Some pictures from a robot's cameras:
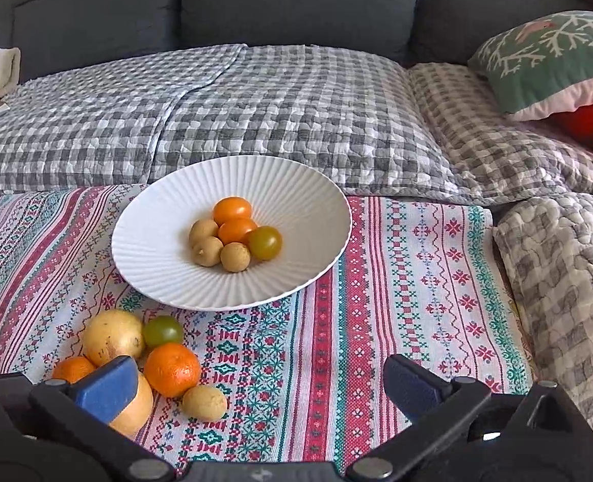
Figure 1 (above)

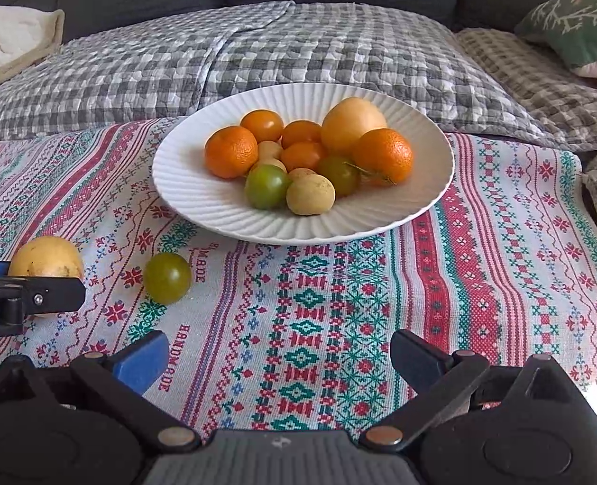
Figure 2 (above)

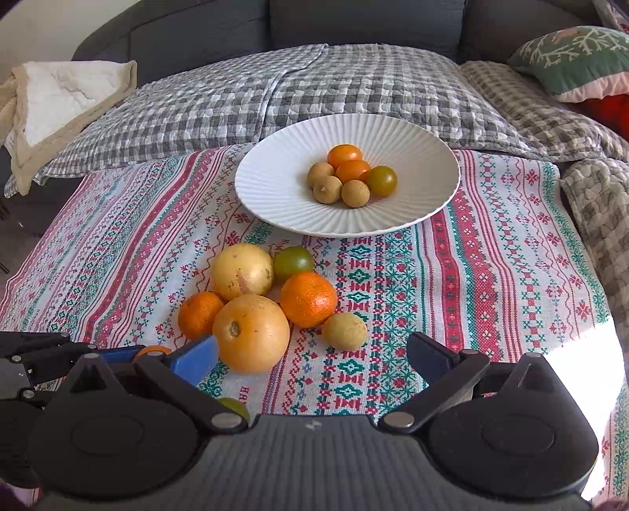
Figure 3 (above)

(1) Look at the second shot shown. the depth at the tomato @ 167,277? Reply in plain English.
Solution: It's roughly 18.5 centimeters from the lens.
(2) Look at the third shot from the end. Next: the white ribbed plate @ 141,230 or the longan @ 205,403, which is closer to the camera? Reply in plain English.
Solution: Going with the longan.
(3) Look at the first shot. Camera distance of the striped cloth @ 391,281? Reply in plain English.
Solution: 31.2 centimeters from the camera.
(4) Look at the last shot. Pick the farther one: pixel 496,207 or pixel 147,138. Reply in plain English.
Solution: pixel 147,138
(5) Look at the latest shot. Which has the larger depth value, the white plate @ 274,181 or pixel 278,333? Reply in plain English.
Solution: The white plate @ 274,181 is farther.
